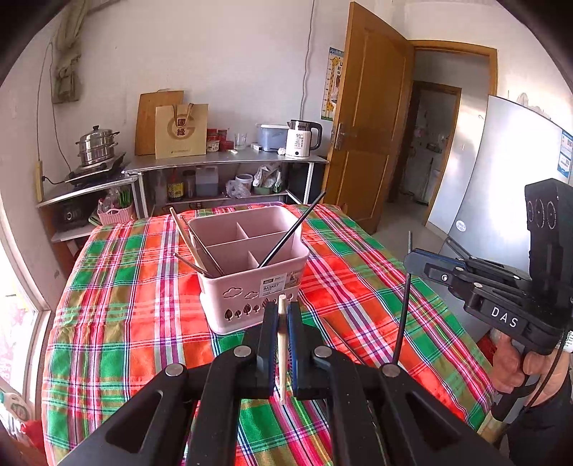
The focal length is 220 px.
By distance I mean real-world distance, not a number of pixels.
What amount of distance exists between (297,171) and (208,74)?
0.976 metres

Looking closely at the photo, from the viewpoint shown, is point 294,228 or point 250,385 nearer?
point 250,385

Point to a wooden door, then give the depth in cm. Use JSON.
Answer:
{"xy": [372, 118], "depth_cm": 128.4}

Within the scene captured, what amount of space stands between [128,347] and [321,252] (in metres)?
0.428

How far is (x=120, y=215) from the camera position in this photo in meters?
0.945

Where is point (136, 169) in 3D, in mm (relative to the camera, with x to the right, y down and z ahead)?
(-747, -416, 881)

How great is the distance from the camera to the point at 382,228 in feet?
7.484

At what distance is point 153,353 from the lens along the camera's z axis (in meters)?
0.241

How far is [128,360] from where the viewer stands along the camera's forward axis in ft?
0.726

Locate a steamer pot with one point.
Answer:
(97, 147)

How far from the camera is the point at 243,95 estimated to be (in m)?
1.248

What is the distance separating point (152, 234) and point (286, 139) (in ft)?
3.796

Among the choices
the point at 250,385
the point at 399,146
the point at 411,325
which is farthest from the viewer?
the point at 399,146

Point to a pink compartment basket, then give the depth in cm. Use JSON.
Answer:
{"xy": [251, 283], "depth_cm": 27.0}

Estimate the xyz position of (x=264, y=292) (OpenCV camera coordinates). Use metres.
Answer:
(-0.026, 0.057, 0.295)

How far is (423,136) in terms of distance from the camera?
275.9 cm

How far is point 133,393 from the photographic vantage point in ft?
0.613

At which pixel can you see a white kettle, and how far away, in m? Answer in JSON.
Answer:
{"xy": [303, 140], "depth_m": 1.164}

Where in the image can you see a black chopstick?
(403, 312)

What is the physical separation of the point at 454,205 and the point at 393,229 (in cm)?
94.5

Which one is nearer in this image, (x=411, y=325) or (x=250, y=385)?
(x=250, y=385)

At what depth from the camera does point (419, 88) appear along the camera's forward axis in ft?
6.904

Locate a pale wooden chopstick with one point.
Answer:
(282, 344)
